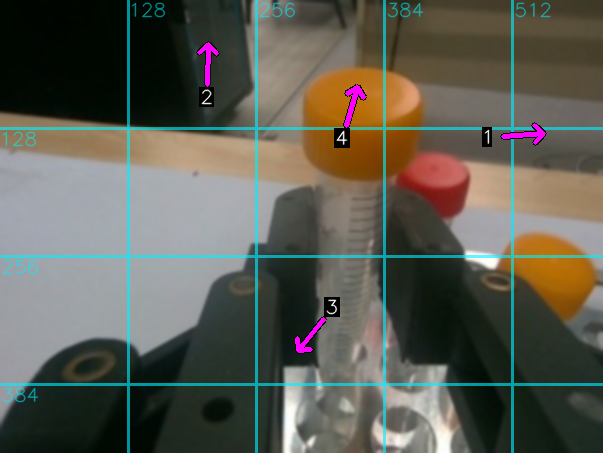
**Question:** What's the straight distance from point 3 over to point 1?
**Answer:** Approx. 202.1 cm.

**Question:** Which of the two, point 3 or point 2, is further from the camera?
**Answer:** Point 2.

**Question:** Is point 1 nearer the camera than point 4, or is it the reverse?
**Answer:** Point 4.

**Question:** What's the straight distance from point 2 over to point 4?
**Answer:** Approx. 168.6 cm.

